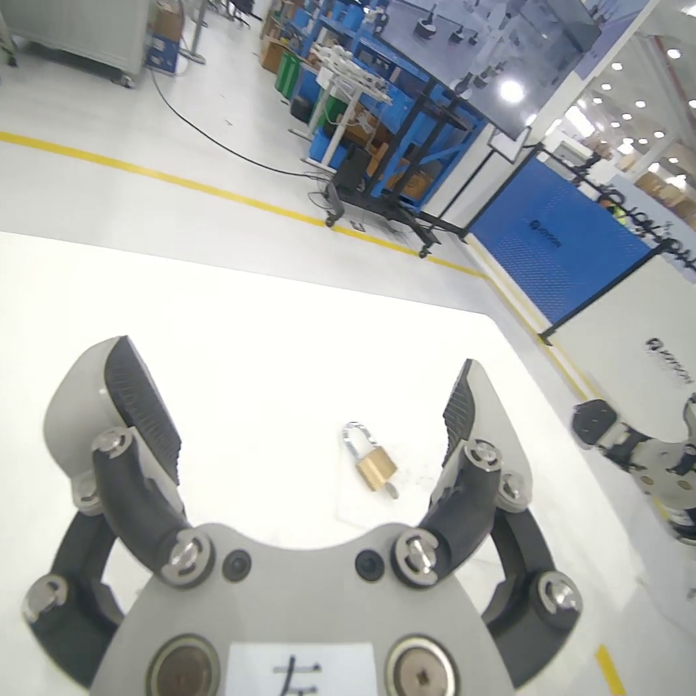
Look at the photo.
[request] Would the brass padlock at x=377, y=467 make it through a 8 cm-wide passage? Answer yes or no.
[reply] Yes.
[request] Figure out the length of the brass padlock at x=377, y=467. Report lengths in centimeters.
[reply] 9.9 cm.
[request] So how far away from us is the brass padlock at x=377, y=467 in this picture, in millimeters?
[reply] 351 mm.
